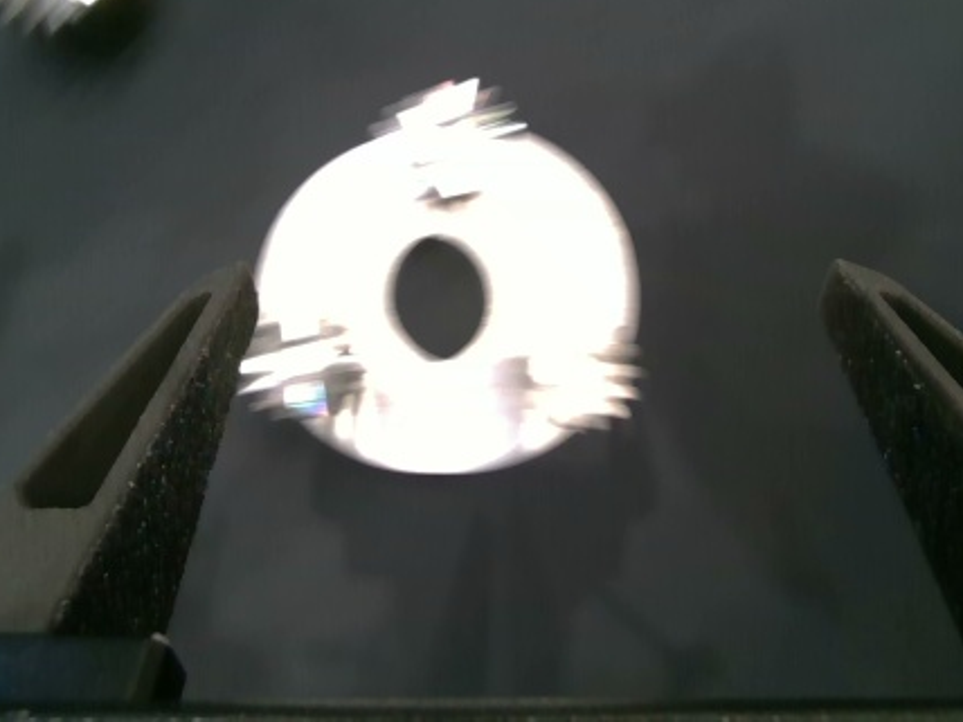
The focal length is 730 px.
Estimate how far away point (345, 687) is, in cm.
28.1
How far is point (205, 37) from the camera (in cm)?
29.8
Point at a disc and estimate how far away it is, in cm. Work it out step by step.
Location: (529, 394)
Opposite edges: (434, 474), (446, 82)
Size in the image = sqrt((446 - 434)^2 + (474 - 82)^2) = 392 px
Physical size ≈ 15.3 cm
Distance from the camera = focal length * physical size / size in the image = 730 * 15.3 / 392 = 28.5 cm
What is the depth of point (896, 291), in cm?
10.9
